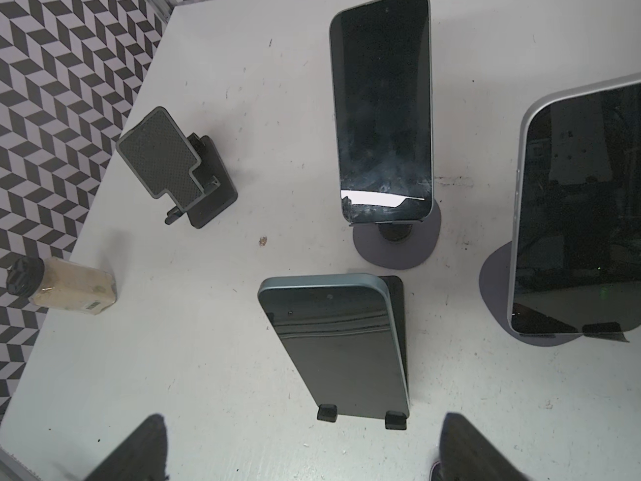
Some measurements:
is the small bottle narrow enough for a gripper opening of 5 in?
(A) No (B) Yes
-> (B) Yes
Quick one: in the image, is the teal-edged phone right of the small bottle or left of it?
(A) right (B) left
-> (A) right
To reach where the teal-edged phone sits, must the small bottle move closer to the camera or farther from the camera?
(A) farther (B) closer
-> (B) closer
